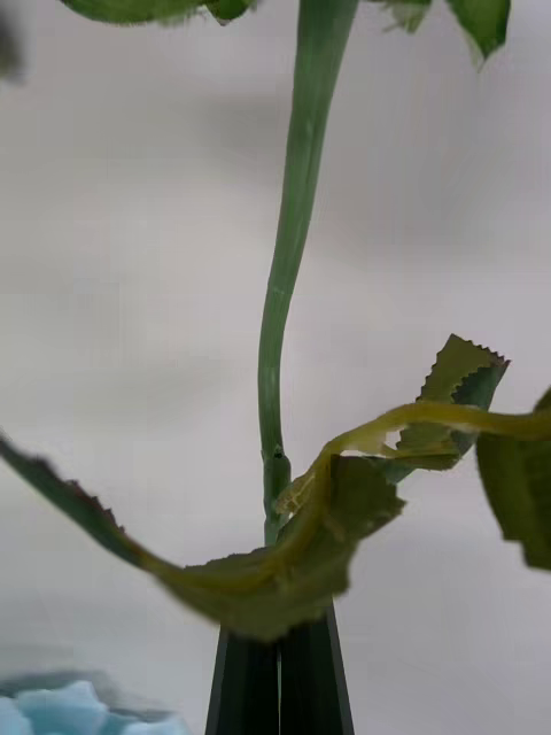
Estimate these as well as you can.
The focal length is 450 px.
Q: What's the distance between the point at column 158, row 423 and the point at column 72, row 80? Report lengths in centimetres. Number only.
A: 10.5
Q: What's the distance between the point at column 66, row 694 and the point at column 273, row 301? Report lengths in centimetres. Number only.
A: 17.4
Q: What's the distance between the point at column 191, row 8 and the point at column 447, row 74? Report lengths in centimetres. Number only.
A: 7.5
